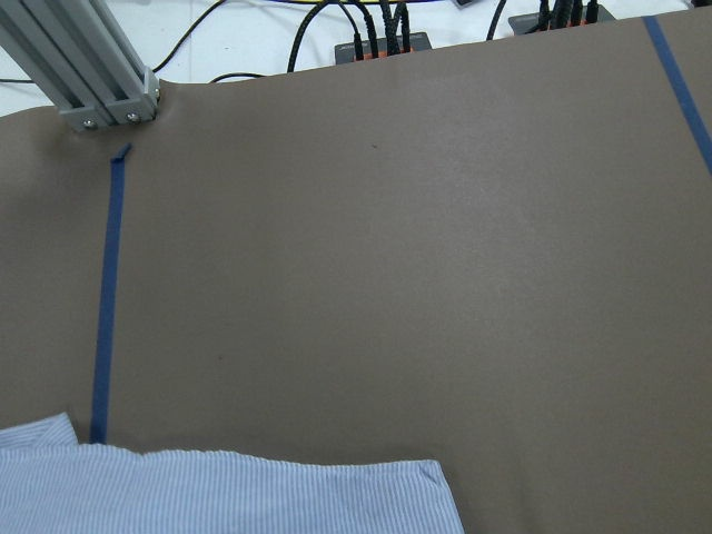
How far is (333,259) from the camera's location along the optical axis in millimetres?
331

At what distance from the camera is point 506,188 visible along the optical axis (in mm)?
340

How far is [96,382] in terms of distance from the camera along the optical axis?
1.026ft

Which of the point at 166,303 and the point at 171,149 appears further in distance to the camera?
the point at 171,149

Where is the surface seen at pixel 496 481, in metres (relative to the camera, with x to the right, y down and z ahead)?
(0.074, 0.114, 0.272)

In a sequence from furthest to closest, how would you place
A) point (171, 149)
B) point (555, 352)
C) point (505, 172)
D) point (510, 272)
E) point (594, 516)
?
point (171, 149), point (505, 172), point (510, 272), point (555, 352), point (594, 516)

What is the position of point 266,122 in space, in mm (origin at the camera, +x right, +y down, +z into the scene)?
(-67, -105, 379)

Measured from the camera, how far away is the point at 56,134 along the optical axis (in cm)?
39.0

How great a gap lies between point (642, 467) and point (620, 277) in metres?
0.11

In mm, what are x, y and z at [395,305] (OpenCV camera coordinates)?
(23, 25, 315)

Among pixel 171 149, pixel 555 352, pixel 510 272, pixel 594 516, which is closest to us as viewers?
pixel 594 516

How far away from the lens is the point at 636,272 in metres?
0.31

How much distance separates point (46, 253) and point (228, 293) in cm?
13.6

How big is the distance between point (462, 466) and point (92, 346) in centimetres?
23.4

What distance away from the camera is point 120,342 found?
0.32 metres

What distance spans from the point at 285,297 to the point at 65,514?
0.17 meters

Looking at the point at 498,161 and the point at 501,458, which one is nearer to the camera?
the point at 501,458

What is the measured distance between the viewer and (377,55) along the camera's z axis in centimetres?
48.2

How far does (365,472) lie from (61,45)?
31.1 cm

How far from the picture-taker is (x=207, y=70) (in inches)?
21.43

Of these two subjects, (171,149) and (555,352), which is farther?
(171,149)

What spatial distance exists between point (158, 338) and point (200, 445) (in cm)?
7.2

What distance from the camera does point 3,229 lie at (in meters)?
0.36
